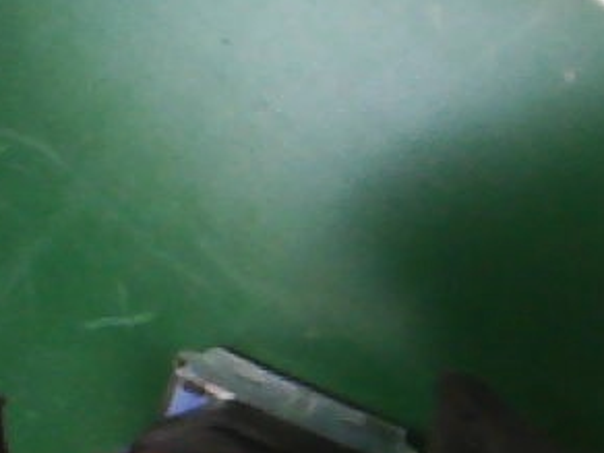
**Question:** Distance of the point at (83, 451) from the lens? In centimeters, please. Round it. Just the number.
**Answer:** 17

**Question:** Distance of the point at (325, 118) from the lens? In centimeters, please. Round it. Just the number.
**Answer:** 16

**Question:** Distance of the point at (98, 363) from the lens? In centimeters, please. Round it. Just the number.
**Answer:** 16

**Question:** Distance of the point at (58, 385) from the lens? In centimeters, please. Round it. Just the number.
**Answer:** 17

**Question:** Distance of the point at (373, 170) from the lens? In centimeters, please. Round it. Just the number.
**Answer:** 15

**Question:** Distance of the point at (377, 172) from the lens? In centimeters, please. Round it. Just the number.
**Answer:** 15

